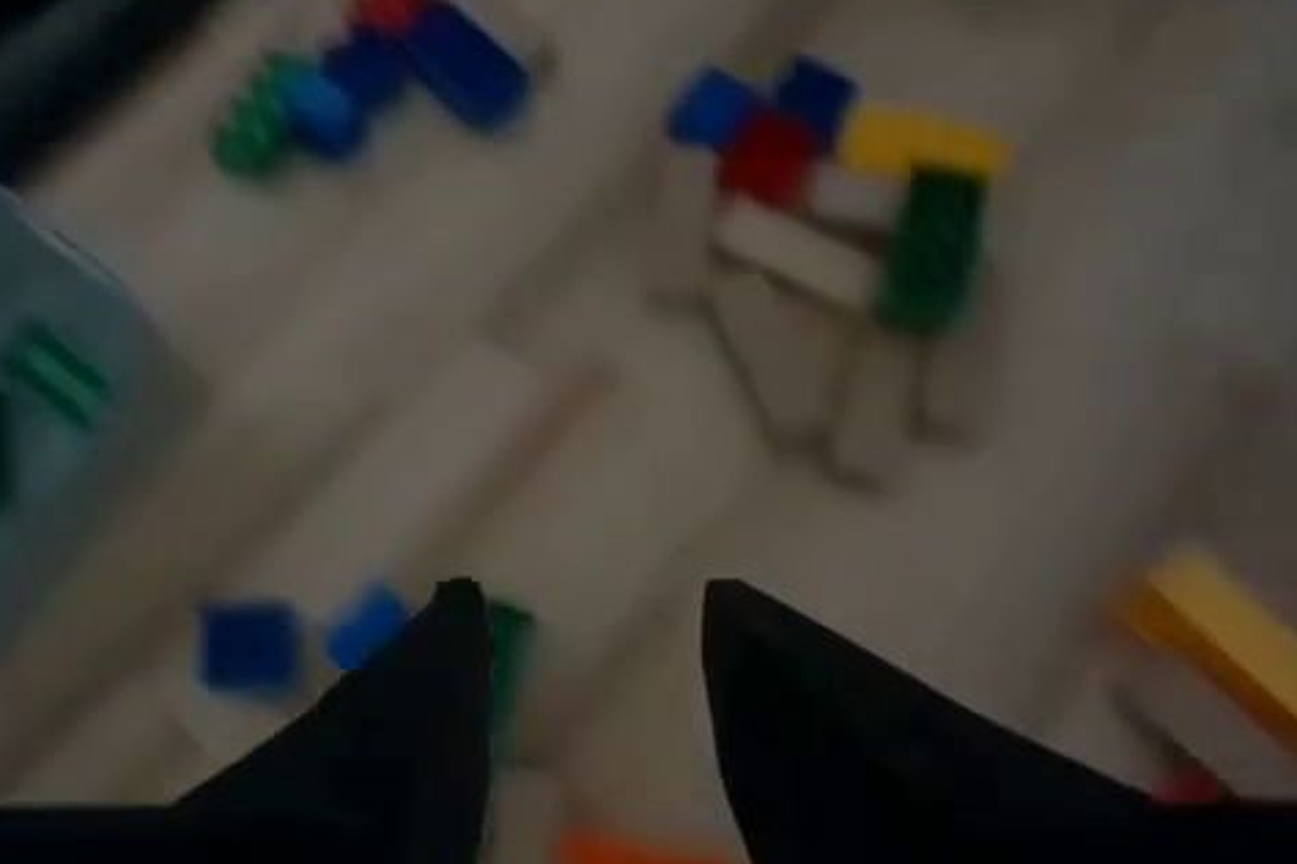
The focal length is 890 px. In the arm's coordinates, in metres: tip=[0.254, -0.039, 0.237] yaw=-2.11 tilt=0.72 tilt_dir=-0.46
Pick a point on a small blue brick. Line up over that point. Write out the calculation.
Small blue brick: pixel (719, 102)
Where the gripper would land: (593, 752)
Error right in the image ≈ 0.066 m
Error up in the image ≈ 0.278 m
Image right, in the arm's axes = (cos(yaw), sin(yaw)) = (cos(-2.11), sin(-2.11)) = (-0.513, -0.858)
Image up, in the arm's axes = (-sin(yaw), cos(yaw)) = (0.858, -0.513)
Move = error right × image right + error up × image up = 0.066 × (-0.513, -0.858) + 0.278 × (0.858, -0.513) = (0.205, -0.199) m
Target = tip + move = (0.254, -0.039) + (0.205, -0.199) = (0.459, -0.238) m
Length of the move = √(0.205² + (-0.199)²) = 0.286 m
Lined up before the move (within 0.02 m)? 0.286 ≥ 0.02, so no
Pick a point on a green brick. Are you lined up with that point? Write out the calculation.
Green brick: pixel (933, 253)
Where the gripper would land: (593, 752)
Error right in the image ≈ 0.139 m
Error up in the image ≈ 0.183 m
Image right, in the arm's axes = (cos(yaw), sin(yaw)) = (cos(-2.11), sin(-2.11)) = (-0.513, -0.858)
Image up, in the arm's axes = (-sin(yaw), cos(yaw)) = (0.858, -0.513)
Move = error right × image right + error up × image up = 0.139 × (-0.513, -0.858) + 0.183 × (0.858, -0.513) = (0.086, -0.213) m
Target = tip + move = (0.254, -0.039) + (0.086, -0.213) = (0.340, -0.252) m
Length of the move = √(0.086² + (-0.213)²) = 0.230 m
Lined up (within 0.02 m)? 0.230 ≥ 0.02, so no
